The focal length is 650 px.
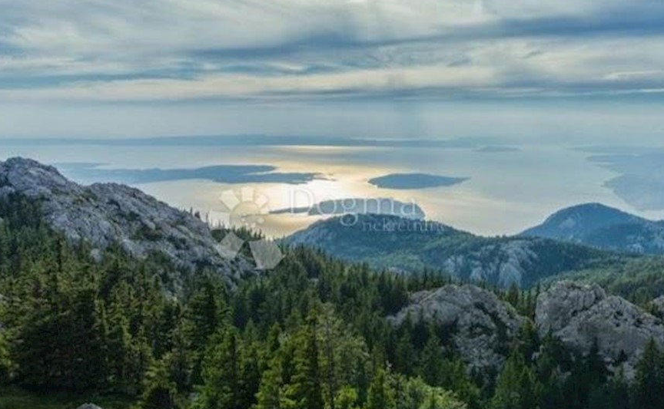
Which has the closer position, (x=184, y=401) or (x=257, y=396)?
(x=257, y=396)

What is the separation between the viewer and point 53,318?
72.7m

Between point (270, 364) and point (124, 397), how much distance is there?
28.7 m

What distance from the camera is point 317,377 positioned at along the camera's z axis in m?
51.4

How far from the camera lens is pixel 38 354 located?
238 ft

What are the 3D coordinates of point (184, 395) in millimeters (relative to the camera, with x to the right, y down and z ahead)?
(-16892, 21869, 73467)

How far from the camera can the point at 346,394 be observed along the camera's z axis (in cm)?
5112

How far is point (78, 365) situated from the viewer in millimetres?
73705

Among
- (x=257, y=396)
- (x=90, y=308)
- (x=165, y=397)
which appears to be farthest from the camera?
(x=90, y=308)

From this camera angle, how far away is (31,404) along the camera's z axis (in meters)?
66.0

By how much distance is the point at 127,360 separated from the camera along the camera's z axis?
78.2 metres

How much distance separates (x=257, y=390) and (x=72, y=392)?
28.4m

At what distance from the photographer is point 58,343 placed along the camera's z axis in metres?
71.7

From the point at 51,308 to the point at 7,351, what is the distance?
670 centimetres

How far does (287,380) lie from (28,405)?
27.8 metres

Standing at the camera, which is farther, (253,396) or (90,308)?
(90,308)

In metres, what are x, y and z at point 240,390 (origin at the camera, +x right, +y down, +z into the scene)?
(-7.99, 16.19, 56.00)

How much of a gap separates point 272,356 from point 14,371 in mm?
33050

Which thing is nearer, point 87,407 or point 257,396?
point 257,396

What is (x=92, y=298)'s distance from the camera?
255ft

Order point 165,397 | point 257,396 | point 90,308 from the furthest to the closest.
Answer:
point 90,308, point 165,397, point 257,396

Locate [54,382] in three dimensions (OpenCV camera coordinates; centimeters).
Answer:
(-3166, 2039, 7350)

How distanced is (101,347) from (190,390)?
11654 millimetres
